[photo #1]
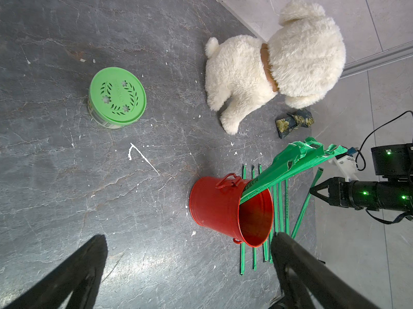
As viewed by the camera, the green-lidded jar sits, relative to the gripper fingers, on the left.
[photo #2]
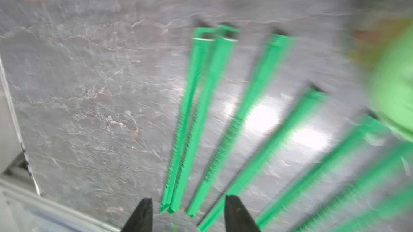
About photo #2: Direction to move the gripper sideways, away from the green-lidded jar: left.
